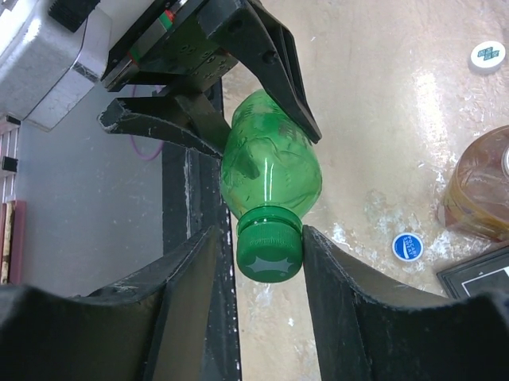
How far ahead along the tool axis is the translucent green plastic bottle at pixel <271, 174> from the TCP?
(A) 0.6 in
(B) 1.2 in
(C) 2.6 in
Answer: B
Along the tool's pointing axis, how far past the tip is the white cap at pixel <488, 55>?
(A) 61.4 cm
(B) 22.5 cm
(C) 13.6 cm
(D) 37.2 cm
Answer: B
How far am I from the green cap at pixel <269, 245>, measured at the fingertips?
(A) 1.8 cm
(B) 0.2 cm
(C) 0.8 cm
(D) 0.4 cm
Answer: A
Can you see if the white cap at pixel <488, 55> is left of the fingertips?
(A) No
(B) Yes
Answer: A
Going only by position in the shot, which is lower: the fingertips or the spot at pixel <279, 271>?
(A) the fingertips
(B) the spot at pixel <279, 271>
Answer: B
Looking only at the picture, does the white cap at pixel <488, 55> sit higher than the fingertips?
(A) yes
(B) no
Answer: A
